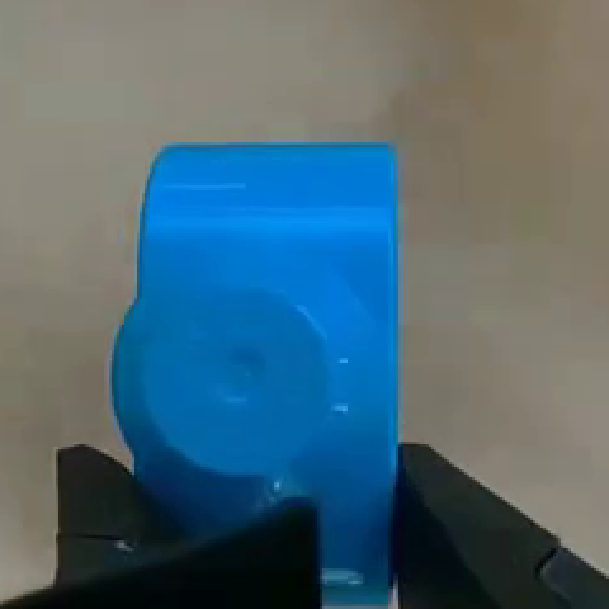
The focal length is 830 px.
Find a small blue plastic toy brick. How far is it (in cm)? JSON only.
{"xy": [252, 376], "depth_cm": 8.3}
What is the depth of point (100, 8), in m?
0.154
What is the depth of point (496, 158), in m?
0.150
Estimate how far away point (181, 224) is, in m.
0.093
